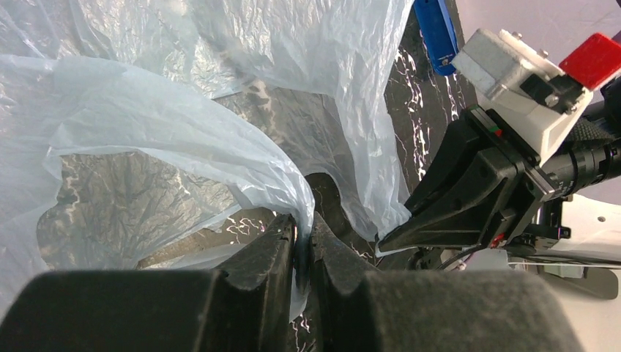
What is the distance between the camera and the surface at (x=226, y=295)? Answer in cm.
4.0 cm

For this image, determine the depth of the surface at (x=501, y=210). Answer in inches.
8.6 in

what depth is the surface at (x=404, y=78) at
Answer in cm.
43.9 cm

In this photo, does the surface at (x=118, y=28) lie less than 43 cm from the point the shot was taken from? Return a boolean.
true

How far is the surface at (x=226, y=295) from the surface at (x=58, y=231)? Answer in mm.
192 mm

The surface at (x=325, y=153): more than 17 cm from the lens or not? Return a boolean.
true

